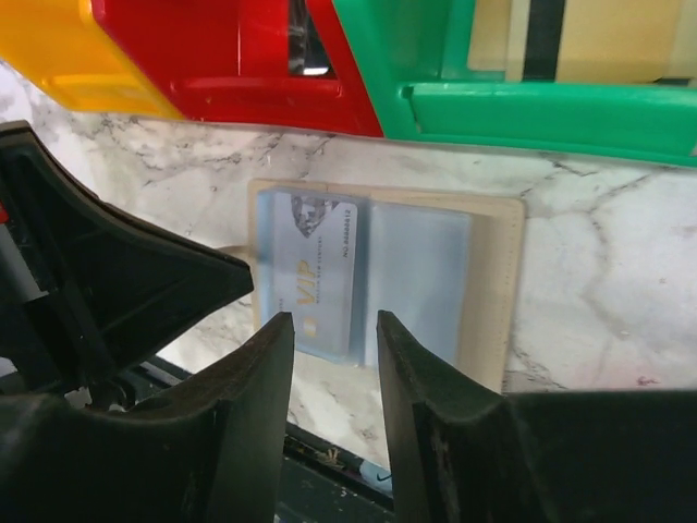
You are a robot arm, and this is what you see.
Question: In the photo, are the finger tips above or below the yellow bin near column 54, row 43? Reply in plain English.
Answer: The finger tips appear below the yellow bin near column 54, row 43 in the photo.

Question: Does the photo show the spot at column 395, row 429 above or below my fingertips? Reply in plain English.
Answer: In the photo, the spot at column 395, row 429 is below the fingertips.

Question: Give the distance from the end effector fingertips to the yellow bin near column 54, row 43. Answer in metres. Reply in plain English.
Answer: Measured at the fingertips, my distance to the yellow bin near column 54, row 43 is 0.260 metres.

